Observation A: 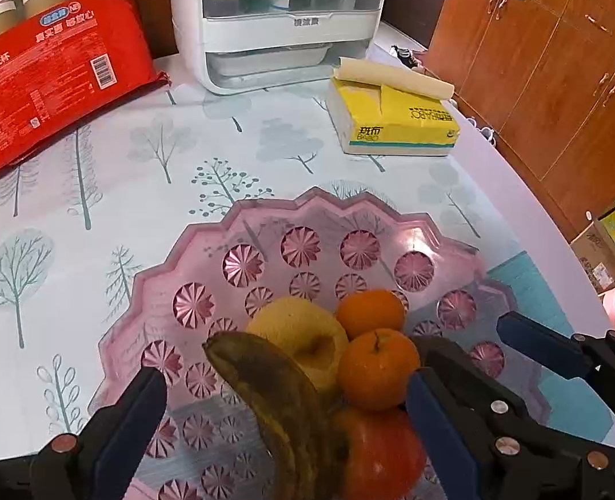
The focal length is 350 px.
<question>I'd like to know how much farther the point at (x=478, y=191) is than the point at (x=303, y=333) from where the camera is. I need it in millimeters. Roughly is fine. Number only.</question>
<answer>183</answer>
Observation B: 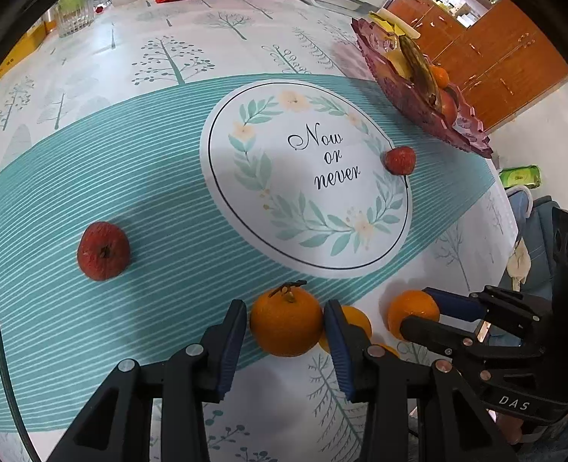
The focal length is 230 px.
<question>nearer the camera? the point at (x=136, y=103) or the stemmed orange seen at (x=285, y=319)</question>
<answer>stemmed orange seen at (x=285, y=319)</answer>
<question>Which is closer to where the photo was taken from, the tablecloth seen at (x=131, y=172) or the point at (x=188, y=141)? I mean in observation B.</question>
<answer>tablecloth seen at (x=131, y=172)</answer>
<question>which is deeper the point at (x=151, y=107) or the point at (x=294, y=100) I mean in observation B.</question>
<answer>point at (x=294, y=100)</answer>
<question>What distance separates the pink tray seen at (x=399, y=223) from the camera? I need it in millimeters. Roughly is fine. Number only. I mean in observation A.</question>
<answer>243</answer>
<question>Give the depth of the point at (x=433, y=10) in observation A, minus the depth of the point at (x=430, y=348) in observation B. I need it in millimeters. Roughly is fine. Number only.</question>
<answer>1983</answer>
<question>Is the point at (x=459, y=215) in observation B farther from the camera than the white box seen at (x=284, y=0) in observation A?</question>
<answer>No</answer>
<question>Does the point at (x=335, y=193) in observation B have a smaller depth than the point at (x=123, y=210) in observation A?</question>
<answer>Yes</answer>
